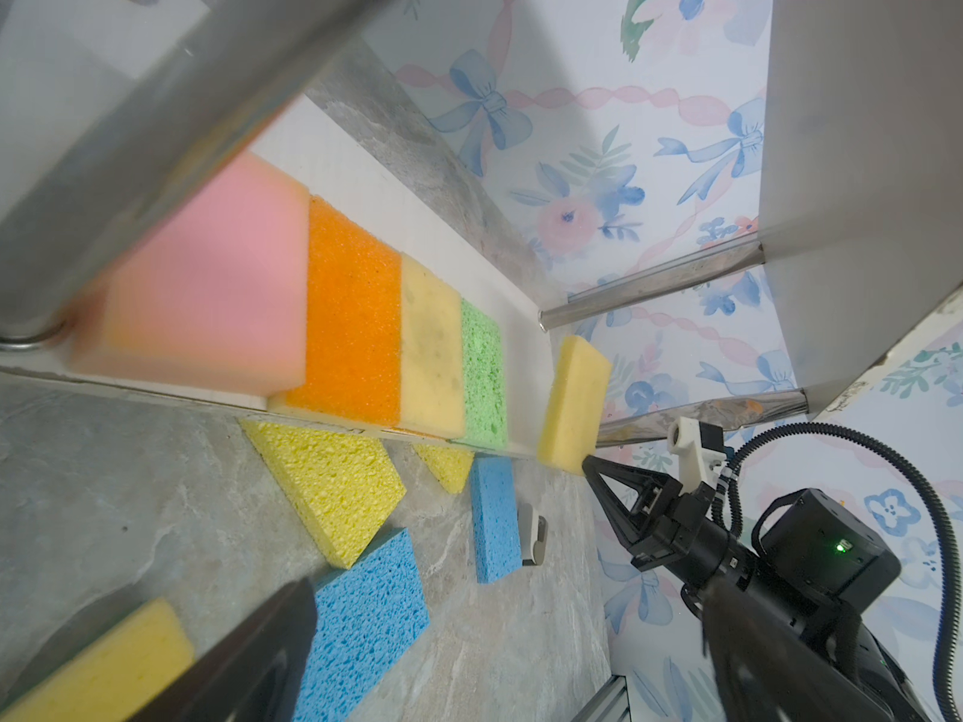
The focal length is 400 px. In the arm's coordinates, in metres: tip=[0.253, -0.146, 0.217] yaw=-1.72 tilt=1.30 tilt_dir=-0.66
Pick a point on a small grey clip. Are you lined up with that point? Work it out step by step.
Small grey clip: pixel (534, 534)
Going straight down, the gripper lands at: (130, 606)
Error right in the picture: about 0.377 m
Error up in the picture: about 0.079 m
Picture right, in the arm's axes = (cos(yaw), sin(yaw)) = (cos(-1.72), sin(-1.72)) = (-0.149, -0.989)
Picture up, in the arm's axes = (-sin(yaw), cos(yaw)) = (0.989, -0.149)
Move = error right * picture right + error up * picture up = 0.377 * (-0.149, -0.989) + 0.079 * (0.989, -0.149) = (0.022, -0.385) m
New position = tip + move = (0.253, -0.146) + (0.022, -0.385) = (0.275, -0.531) m
Distance to move = sqrt(0.022^2 + (-0.385)^2) = 0.386 m
Lined up (within 0.02 m)? 0.386 >= 0.02, so no
